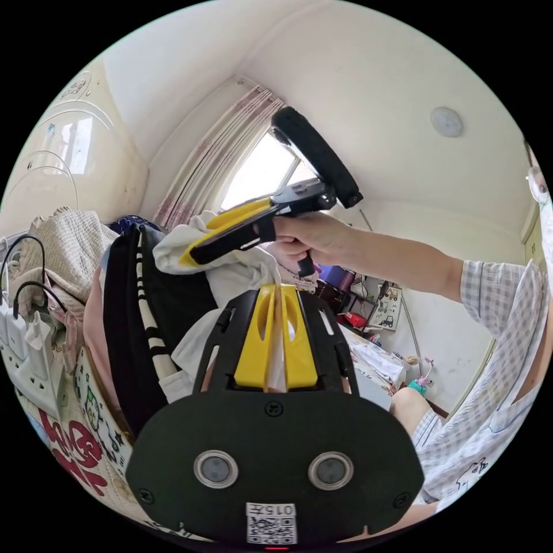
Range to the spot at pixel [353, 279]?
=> 4.08m.
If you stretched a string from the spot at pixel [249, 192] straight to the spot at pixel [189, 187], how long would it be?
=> 1.39m.
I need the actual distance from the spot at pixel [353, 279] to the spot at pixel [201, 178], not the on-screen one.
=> 4.22m.
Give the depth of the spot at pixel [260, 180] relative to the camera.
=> 3.39m.
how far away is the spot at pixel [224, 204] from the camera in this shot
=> 3.10m.
